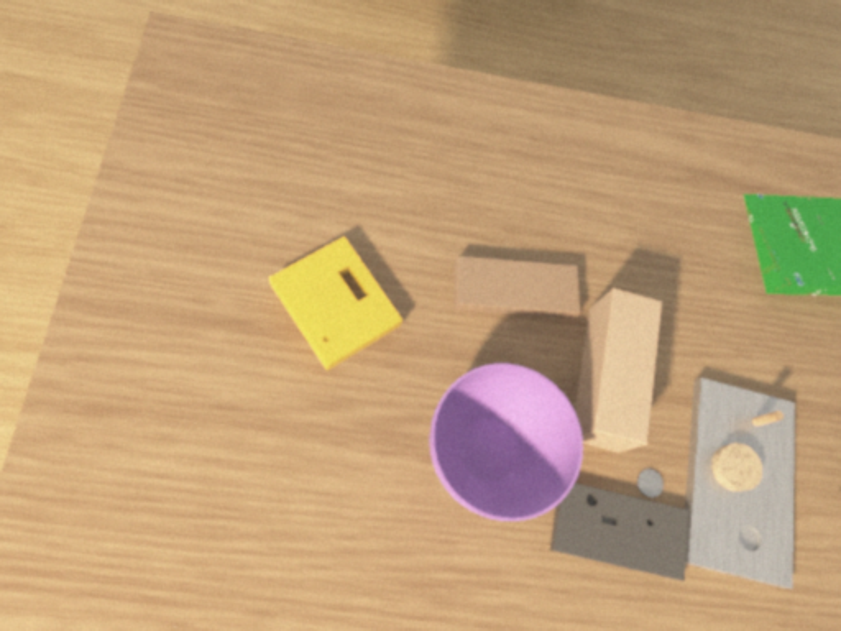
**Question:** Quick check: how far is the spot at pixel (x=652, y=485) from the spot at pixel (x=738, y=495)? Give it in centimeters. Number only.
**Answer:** 6.7

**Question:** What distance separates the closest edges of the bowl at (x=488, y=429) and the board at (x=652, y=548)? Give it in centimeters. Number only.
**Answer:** 2.1

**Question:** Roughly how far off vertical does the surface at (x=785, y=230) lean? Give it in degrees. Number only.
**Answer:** 78

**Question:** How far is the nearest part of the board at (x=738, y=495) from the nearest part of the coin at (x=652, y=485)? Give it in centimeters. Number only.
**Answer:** 2.0

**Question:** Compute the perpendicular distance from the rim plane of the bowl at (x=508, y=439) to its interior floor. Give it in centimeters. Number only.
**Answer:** 5.5

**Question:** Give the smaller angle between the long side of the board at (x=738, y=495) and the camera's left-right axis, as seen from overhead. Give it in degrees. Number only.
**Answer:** 77

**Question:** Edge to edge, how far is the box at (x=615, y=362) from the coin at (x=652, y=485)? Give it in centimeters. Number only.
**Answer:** 2.3

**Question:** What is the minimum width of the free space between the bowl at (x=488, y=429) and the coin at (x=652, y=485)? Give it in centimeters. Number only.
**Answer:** 7.9

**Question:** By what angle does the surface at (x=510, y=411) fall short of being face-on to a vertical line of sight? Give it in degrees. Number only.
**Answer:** 44

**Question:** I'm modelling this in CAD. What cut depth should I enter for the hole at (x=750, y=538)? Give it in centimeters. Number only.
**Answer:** 0.5

